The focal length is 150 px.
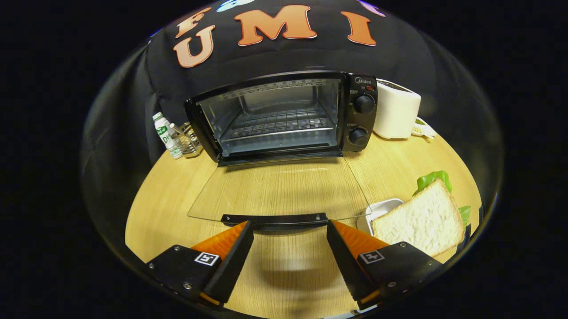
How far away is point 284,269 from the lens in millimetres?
152

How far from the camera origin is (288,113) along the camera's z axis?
15.75 inches

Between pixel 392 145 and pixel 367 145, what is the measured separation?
3.04 inches

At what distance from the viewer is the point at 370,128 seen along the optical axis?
24.0 cm

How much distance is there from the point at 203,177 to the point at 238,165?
101 mm

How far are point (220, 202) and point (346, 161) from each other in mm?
278

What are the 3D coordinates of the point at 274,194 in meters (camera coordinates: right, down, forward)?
(-0.024, 0.061, 0.257)

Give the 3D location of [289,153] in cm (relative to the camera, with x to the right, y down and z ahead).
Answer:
(0.4, -2.6, 29.1)

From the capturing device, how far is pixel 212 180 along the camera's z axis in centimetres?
30.1

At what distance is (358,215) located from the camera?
203 mm

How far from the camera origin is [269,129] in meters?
0.34

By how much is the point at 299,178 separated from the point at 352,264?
21.7 cm

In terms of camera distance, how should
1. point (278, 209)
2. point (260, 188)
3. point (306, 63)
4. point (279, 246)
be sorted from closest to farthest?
point (279, 246)
point (278, 209)
point (260, 188)
point (306, 63)

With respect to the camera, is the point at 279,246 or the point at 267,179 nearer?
the point at 279,246

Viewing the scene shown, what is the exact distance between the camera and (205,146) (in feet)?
0.90

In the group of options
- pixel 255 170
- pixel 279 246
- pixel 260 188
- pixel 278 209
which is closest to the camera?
pixel 279 246

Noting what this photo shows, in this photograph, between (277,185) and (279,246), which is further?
(277,185)

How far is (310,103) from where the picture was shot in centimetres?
42.1

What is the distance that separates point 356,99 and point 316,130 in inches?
5.03

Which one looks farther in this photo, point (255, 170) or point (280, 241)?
point (255, 170)

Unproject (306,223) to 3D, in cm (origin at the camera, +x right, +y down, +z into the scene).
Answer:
(2.1, 7.9, 15.7)

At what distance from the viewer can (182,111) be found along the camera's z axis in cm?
66.2

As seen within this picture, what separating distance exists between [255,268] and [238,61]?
79.6 centimetres
